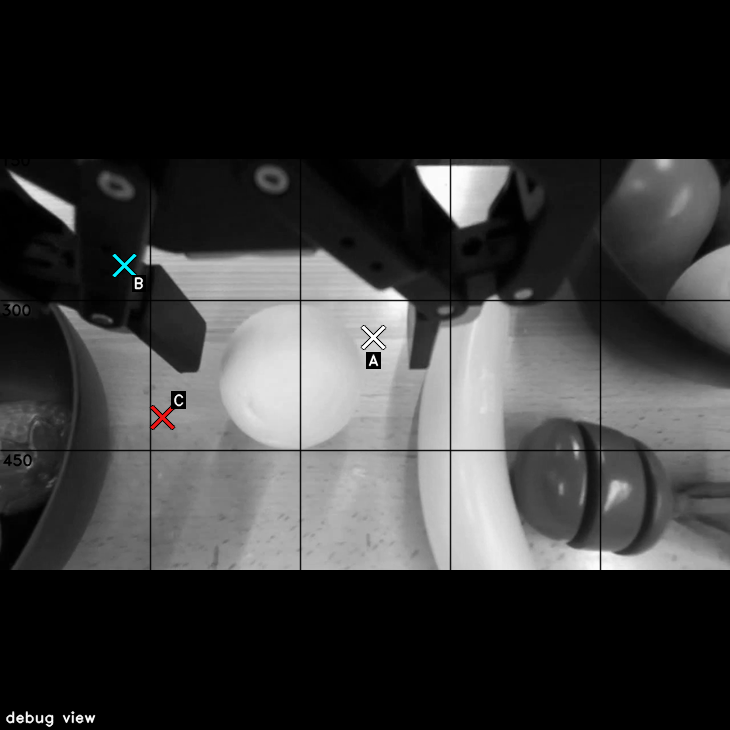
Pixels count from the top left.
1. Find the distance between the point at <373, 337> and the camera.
23.2 cm.
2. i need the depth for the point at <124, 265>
8.9 cm.
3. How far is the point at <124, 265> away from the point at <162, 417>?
14.1 cm.
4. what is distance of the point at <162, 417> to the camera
21.1 cm.
